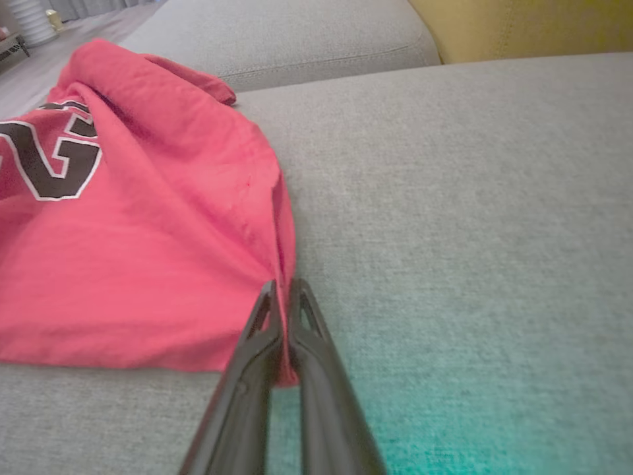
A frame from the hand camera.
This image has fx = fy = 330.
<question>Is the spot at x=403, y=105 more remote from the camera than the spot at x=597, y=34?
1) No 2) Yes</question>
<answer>1</answer>
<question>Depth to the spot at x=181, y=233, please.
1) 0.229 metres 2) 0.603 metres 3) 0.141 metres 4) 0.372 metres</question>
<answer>3</answer>
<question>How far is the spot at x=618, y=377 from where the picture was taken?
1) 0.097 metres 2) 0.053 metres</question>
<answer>1</answer>
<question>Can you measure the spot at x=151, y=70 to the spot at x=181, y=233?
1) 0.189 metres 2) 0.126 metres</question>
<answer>2</answer>
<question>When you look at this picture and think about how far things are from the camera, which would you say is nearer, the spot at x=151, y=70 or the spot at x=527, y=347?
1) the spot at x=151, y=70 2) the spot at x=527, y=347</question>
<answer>2</answer>
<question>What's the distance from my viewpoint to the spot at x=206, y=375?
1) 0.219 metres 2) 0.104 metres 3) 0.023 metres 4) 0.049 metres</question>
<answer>2</answer>
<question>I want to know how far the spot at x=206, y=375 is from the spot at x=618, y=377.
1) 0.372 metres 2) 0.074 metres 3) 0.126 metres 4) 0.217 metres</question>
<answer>3</answer>
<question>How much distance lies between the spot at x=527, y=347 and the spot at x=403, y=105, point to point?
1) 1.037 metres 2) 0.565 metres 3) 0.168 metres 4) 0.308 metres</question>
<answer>3</answer>
